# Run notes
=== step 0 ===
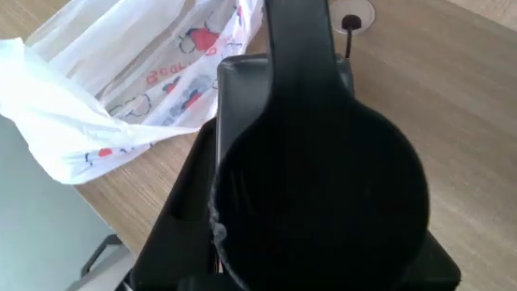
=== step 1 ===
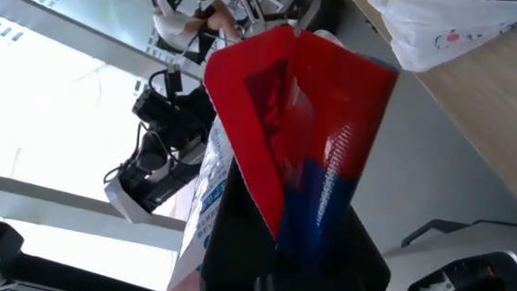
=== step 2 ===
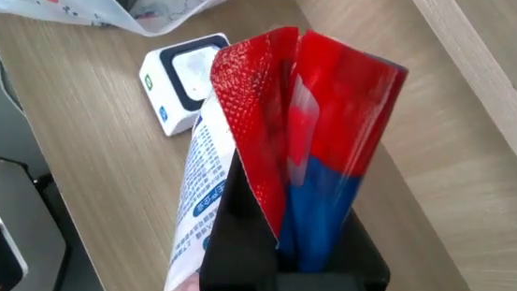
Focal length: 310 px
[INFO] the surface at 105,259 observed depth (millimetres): 313
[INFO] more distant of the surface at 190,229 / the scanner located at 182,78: scanner located at 182,78
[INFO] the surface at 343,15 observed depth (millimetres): 508
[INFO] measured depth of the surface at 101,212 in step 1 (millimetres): 1889
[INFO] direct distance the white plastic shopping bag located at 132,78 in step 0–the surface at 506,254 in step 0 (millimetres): 467
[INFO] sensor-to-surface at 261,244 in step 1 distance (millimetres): 72
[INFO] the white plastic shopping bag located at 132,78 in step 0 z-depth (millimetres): 406
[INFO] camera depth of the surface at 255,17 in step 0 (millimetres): 347
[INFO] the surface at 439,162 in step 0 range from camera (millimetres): 338
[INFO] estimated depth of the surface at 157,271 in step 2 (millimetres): 334
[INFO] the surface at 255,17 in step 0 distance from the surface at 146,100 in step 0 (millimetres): 177
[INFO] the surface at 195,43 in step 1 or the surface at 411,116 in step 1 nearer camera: surface at 411,116 in step 1
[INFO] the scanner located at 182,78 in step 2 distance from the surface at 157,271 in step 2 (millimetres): 222
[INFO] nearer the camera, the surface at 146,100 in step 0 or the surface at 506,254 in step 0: surface at 506,254 in step 0
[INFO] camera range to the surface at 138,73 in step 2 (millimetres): 394
